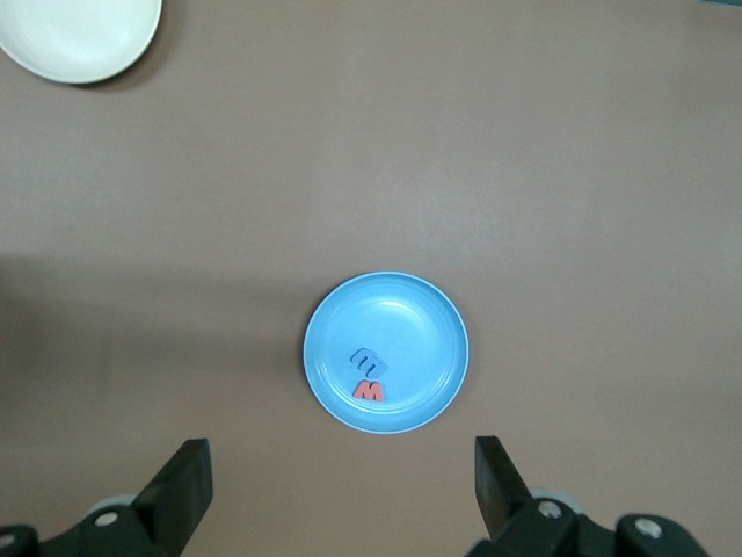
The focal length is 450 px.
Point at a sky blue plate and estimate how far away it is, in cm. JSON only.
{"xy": [385, 341], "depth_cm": 55.2}
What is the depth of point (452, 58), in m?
0.53
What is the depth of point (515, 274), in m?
0.56
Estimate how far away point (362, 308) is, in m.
0.55
